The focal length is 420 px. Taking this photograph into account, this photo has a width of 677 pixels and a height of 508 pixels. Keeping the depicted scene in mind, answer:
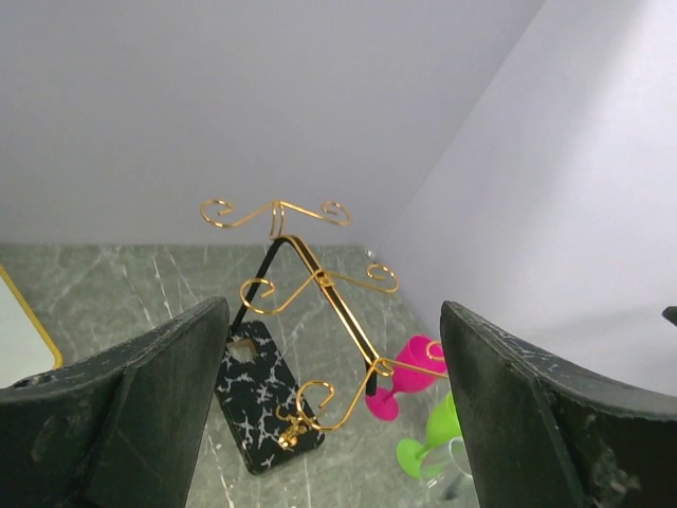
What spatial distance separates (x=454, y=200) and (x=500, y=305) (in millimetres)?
280

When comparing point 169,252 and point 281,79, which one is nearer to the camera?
point 281,79

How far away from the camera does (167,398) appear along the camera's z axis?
0.10 metres

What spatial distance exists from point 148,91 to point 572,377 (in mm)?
718

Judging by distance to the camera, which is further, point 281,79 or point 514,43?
point 514,43

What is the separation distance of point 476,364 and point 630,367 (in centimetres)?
83.3

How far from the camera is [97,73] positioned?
594mm

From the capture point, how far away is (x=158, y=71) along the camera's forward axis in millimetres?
629

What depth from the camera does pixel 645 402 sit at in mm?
66

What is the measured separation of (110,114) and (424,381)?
680 millimetres

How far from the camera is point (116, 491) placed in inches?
3.10

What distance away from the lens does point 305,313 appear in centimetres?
91.1

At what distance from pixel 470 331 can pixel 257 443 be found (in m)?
0.60

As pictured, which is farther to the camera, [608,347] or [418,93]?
[418,93]

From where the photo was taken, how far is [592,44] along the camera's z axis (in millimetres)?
793

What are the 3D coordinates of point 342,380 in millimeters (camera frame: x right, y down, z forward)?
(10, 244, 818)

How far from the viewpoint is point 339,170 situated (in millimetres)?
961

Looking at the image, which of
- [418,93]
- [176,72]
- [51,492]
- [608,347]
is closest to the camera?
[51,492]

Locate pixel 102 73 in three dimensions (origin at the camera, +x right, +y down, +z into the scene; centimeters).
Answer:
(-34.2, -26.7, 59.6)

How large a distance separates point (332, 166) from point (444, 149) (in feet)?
1.05

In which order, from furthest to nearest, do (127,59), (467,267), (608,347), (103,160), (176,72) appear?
(467,267) → (608,347) → (103,160) → (176,72) → (127,59)

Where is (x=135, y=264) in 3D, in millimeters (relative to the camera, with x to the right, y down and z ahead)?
(-393, 14, 805)

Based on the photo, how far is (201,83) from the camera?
0.67 meters
